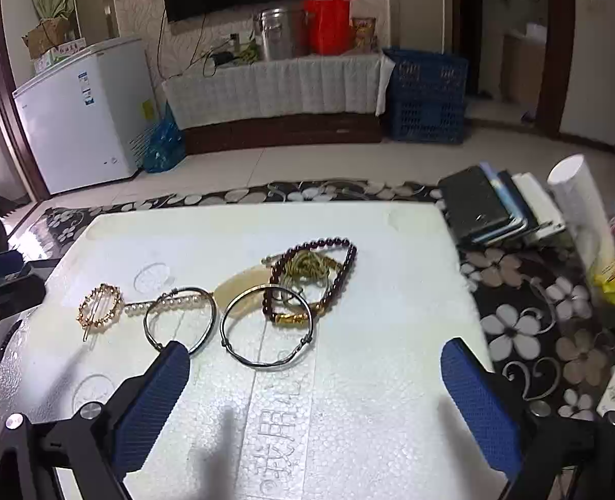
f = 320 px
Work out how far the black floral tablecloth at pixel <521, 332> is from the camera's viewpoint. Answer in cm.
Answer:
24.4 centimetres
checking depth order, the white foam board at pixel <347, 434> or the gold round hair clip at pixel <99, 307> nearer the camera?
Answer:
the white foam board
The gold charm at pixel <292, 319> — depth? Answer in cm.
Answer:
16.6 centimetres
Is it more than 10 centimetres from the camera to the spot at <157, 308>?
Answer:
yep
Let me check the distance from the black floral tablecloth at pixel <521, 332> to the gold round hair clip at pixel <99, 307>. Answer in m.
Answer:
0.360 metres
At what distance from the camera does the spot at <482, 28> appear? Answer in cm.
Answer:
210.8 centimetres
